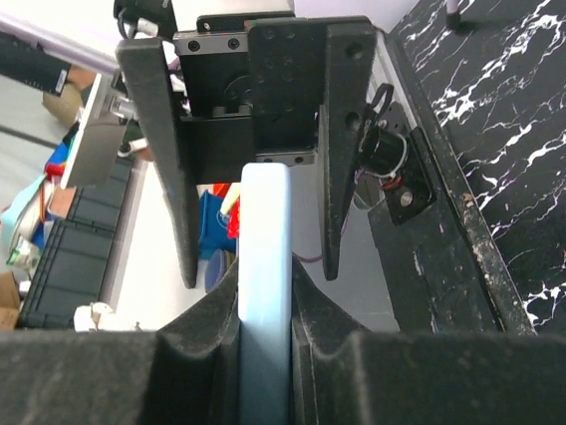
What is the distance between the camera and the surface at (516, 264)? No need to be exact. Say it as you would aloud.
Answer:
Thirty-eight centimetres
What is the distance between the camera and the surface at (502, 122)? No need to be exact. Say it as you would aloud.
Answer:
Forty-three centimetres
What is the distance between the camera and the surface at (69, 272)? No need to be exact. Say it as you would aloud.
Answer:
Two hundred nine centimetres
What is the distance between the camera and the surface at (108, 266)? No need to be exact. Say it as you would aloud.
Answer:
Two hundred twenty-five centimetres
What is the distance between the camera and the surface at (15, 239)? No need to be exact. Say it as you would aloud.
Answer:
Two hundred eight centimetres
What is the distance between the camera and the surface at (351, 66)? No need to be exact. Say it as you would aloud.
Answer:
Eighteen centimetres
